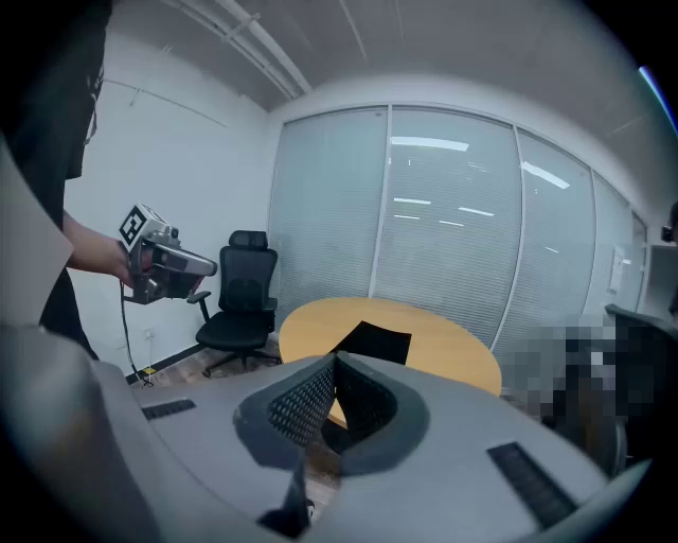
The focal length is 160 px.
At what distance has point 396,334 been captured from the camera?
66.2cm

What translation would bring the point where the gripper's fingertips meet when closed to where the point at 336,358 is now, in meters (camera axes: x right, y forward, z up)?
(0.006, -0.006, -0.003)

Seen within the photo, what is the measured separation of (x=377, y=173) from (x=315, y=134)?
0.74m

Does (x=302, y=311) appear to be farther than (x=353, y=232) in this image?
No

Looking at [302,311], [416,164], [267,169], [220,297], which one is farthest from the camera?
[267,169]

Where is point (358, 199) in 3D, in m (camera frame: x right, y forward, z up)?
(0.155, 1.159, 0.579)

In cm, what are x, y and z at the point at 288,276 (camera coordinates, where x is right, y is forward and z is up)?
(-47.7, 149.1, -1.2)

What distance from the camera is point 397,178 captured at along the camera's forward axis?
3.377ft

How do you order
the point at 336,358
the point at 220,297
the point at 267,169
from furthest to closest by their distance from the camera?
the point at 267,169 → the point at 220,297 → the point at 336,358

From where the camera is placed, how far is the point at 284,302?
155.9 centimetres

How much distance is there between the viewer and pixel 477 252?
0.91 meters

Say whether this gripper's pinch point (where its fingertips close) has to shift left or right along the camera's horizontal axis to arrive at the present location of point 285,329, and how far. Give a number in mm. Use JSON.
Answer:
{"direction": "left", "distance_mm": 210}

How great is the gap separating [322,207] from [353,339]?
1075mm

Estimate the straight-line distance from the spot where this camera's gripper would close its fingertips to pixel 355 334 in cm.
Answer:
57.2

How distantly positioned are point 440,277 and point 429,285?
0.10m

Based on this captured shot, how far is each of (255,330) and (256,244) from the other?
0.73 m

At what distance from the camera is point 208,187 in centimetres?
96.2

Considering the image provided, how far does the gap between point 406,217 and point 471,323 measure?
94.7 centimetres

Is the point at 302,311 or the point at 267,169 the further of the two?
the point at 267,169

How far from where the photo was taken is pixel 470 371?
0.42m

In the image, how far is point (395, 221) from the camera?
42.79 inches

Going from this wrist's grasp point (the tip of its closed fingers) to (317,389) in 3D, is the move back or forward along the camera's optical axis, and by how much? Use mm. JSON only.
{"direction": "back", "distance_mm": 31}

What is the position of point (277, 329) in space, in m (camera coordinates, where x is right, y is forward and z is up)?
(-0.676, 1.648, -0.598)

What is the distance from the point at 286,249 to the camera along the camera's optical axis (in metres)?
1.45

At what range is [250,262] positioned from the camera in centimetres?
126.4

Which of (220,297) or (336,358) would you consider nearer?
(336,358)

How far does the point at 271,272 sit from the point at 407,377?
54.90 inches
